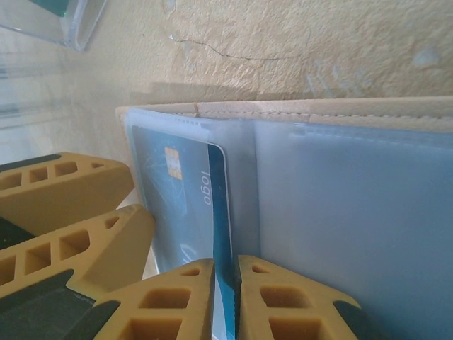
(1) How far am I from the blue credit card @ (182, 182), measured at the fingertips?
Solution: approximately 1.3 inches
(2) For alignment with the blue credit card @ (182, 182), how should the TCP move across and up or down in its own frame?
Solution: left: 0.6 inches; up: 0.9 inches
